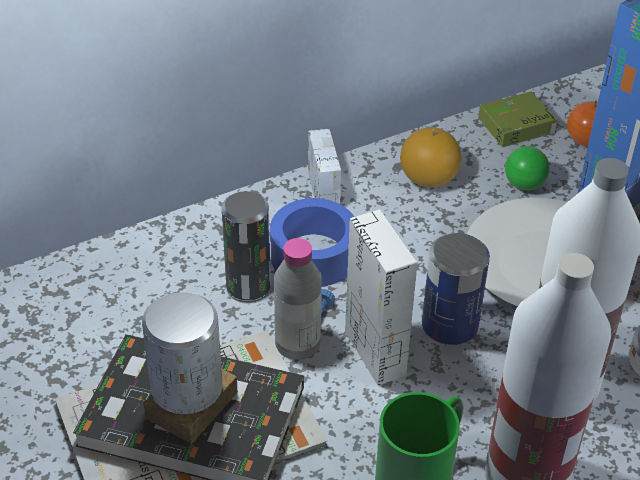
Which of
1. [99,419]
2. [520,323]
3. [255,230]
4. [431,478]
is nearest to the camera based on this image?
[520,323]

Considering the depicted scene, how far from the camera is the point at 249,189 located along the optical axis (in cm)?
154.7

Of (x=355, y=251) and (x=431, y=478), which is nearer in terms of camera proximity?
(x=431, y=478)

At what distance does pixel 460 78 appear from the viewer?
6.698ft

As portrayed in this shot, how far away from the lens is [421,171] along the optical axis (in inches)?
59.48

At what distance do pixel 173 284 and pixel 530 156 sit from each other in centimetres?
48.1

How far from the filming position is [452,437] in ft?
3.84

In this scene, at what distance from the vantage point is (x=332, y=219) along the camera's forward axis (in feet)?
4.79

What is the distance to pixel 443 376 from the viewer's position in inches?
52.27

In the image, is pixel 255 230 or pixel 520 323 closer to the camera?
pixel 520 323

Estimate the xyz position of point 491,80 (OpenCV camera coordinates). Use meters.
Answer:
(0.301, -0.280, 2.084)

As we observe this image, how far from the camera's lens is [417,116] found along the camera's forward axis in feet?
6.72

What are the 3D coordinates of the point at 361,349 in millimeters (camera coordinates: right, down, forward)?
(47, 123, 1334)

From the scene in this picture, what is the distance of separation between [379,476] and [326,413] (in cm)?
12.9

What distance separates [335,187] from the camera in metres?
1.49

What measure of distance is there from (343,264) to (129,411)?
322 millimetres

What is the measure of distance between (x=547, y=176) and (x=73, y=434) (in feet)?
2.24
